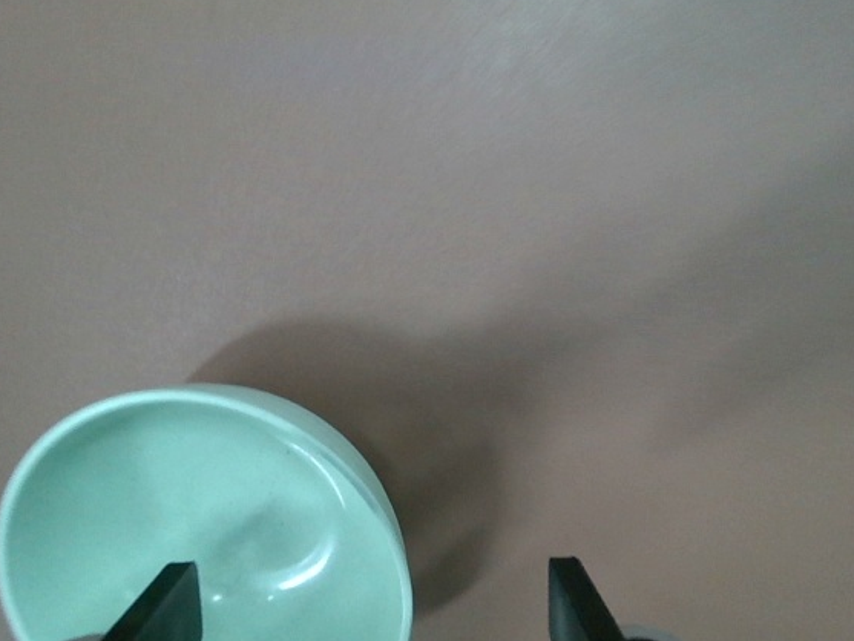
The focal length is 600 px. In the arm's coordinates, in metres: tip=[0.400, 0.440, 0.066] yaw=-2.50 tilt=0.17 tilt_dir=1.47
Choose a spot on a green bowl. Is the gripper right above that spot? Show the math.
Green bowl: at (220, 477)
Going straight down, the gripper lands at: (389, 522)
Gap right in the image ≈ -0.064 m
Gap up in the image ≈ 0.003 m
Image right, in the arm's axes = (cos(yaw), sin(yaw)) = (cos(-2.50), sin(-2.50)) = (-0.801, -0.598)
Image up, in the arm's axes = (-sin(yaw), cos(yaw)) = (0.598, -0.801)
Move = gap right · image right + gap up · image up = -0.064 · (-0.801, -0.598) + 0.003 · (0.598, -0.801) = (0.053, 0.036) m
Target = tip + move = (0.400, 0.440) + (0.053, 0.036) = (0.453, 0.476) m
Length of the move = √(0.053² + 0.036²) = 0.064 m
Lined up (within 0.02 m)? 0.064 ≥ 0.02, so no
